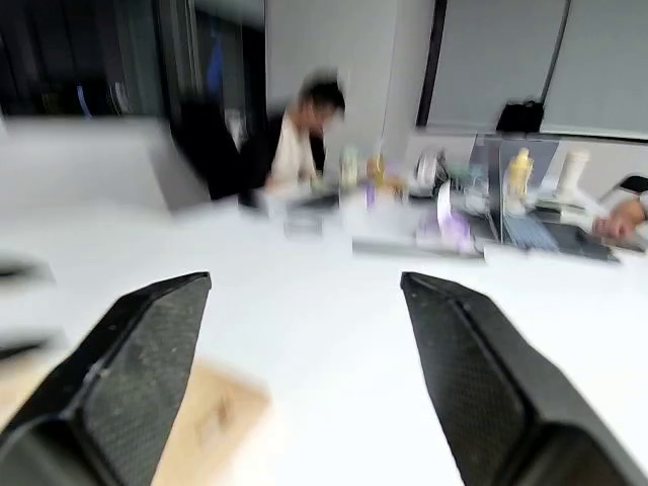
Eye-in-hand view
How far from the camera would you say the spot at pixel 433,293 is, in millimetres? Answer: about 77 millimetres
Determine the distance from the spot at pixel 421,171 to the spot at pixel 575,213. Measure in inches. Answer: about 18.7 inches
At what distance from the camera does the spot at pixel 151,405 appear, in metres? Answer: about 0.067 metres
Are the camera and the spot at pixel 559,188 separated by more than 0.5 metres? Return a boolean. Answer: true
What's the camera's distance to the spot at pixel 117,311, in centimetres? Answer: about 6.6 centimetres
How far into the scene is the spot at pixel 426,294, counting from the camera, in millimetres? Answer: about 81 millimetres
